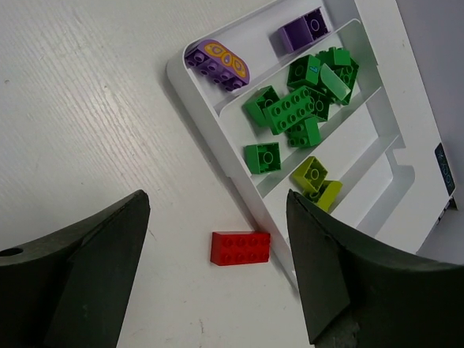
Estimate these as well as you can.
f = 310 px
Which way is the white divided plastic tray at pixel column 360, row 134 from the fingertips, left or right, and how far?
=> Right by 19.8cm.
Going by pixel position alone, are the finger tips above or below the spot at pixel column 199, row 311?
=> Above.
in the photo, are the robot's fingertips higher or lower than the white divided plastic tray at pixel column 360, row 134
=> Lower.
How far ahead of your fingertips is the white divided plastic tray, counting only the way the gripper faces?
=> ~24.2cm.
